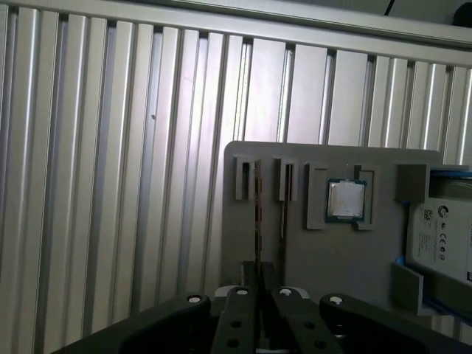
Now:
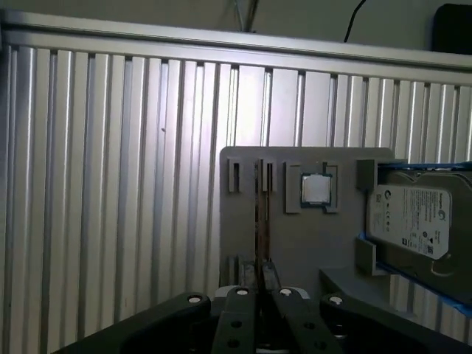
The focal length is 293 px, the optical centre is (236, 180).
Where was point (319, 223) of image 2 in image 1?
[347, 242]
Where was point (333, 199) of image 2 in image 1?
[367, 213]
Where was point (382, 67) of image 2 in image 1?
[432, 49]
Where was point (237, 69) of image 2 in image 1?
[250, 44]
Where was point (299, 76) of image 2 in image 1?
[328, 56]
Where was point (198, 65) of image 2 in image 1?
[200, 35]
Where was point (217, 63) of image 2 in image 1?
[226, 35]
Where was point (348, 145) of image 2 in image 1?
[386, 146]
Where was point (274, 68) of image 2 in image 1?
[297, 45]
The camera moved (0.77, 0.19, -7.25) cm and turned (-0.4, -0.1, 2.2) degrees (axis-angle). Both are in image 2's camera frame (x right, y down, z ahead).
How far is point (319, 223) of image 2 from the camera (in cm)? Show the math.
In image 1: (347, 242)
Lens distortion: small
Without the rotation = (347, 242) rotated by (0.4, 0.1, -2.2) degrees = (350, 236)
Disparity in x = 350 - 319 = 31 px
Pixels from centre = 350 - 236 = 114 px
Depth = (focal length * move right - pixels from centre * move ahead) / disparity = (293 * 0.77 - 114 * (-7.25)) / 31 = (225.61 - (-826.5)) / 31 = 1052.11 / 31 = 33.9 cm
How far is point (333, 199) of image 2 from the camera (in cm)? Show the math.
In image 1: (367, 213)
Lens distortion: small
Without the rotation = (367, 213) rotated by (0.4, 0.1, -2.2) degrees = (369, 206)
Disparity in x = 369 - 333 = 36 px
Pixels from centre = 369 - 236 = 133 px
Depth = (focal length * move right - pixels from centre * move ahead) / disparity = (293 * 0.77 - 133 * (-7.25)) / 36 = (225.61 - (-964.25)) / 36 = 1189.86 / 36 = 33.1 cm
